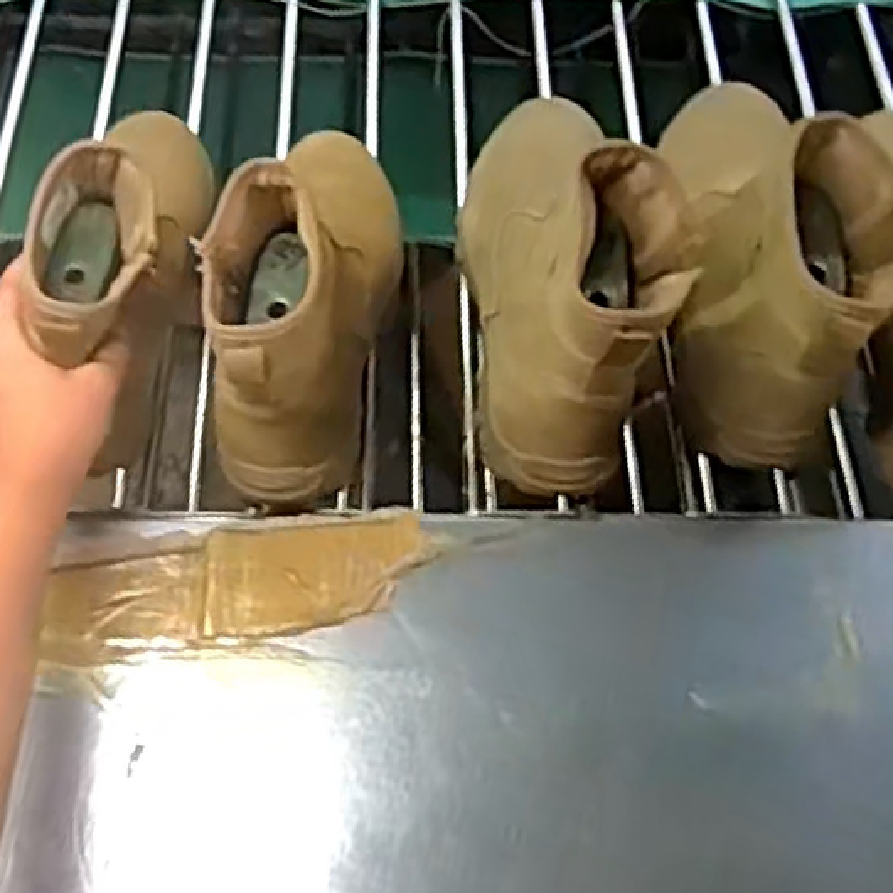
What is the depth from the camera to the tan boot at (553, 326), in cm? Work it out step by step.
Edges: (630, 140), (492, 472)
True size across the view ≈ 22.8 cm
Size in the image = √((630 - 492)² + (472 - 140)²) = 360 px
Focal length ≈ 1100 px
Distance = focal length · true size / size in the image = 1100 · 22.8 / 360 = 69.7 cm
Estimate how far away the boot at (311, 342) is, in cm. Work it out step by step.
Edges: (304, 136), (337, 492)
True size across the view ≈ 22.0 cm
Size in the image = √((337 - 304)² + (492 - 136)²) = 358 px
Distance = focal length · true size / size in the image = 1100 · 22.0 / 358 = 67.6 cm
